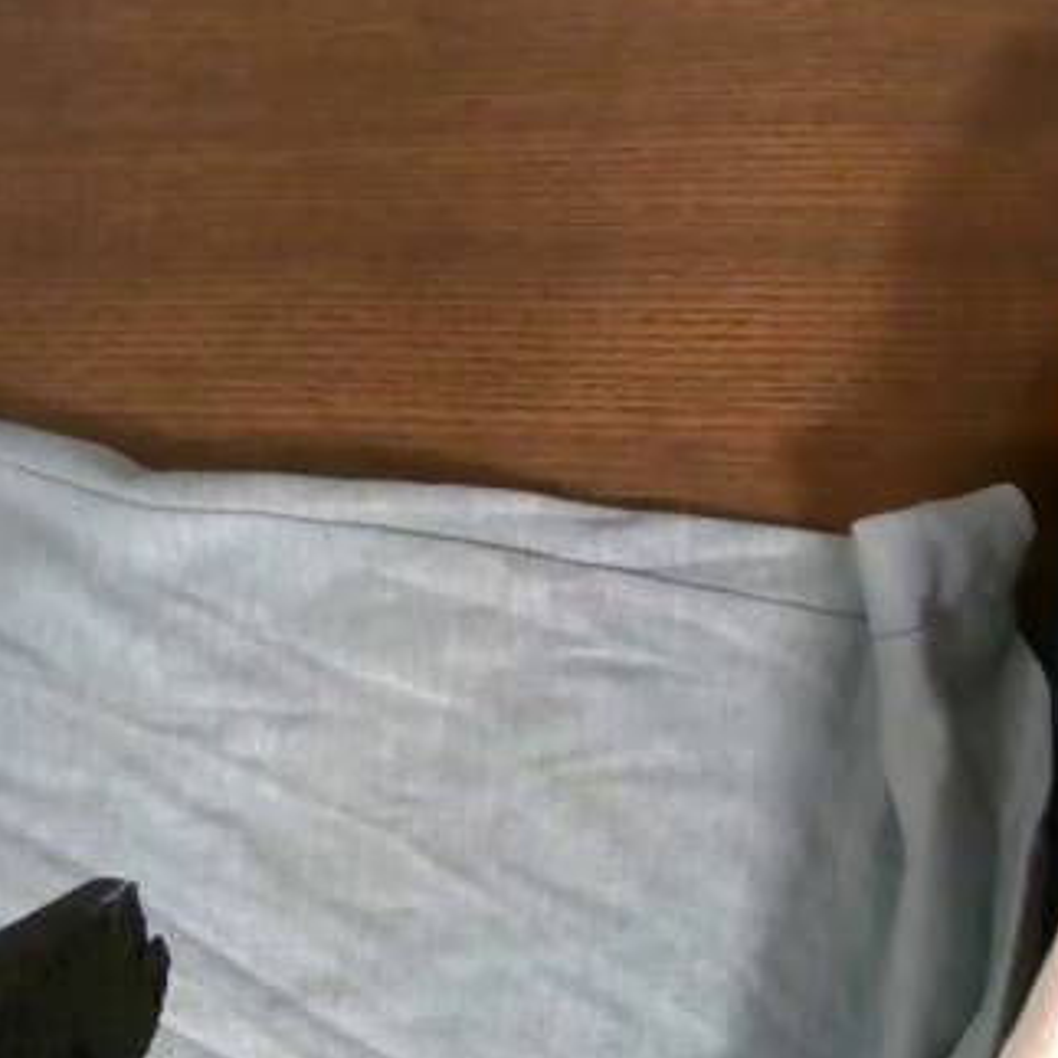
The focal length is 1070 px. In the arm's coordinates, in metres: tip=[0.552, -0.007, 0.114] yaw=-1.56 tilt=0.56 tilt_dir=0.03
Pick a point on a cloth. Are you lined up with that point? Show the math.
Cloth: at (551, 777)
Going straight down, the gripper lands at: (621, 804)
Offset right in the image ≈ -0.014 m
Offset up in the image ≈ 0.005 m
Image right, in the arm's axes = (cos(yaw), sin(yaw)) = (cos(-1.56), sin(-1.56)) = (0.011, -1.000)
Image up, in the arm's axes = (-sin(yaw), cos(yaw)) = (1.000, 0.011)
Move = offset right · image right + offset up · image up = -0.014 · (0.011, -1.000) + 0.005 · (1.000, 0.011) = (0.005, 0.014) m
New position = tip + move = (0.552, -0.007) + (0.005, 0.014) = (0.557, 0.007) m
Distance to move = √(0.005² + 0.014²) = 0.015 m
Lined up (within 0.02 m)? 0.015 < 0.02, so yes
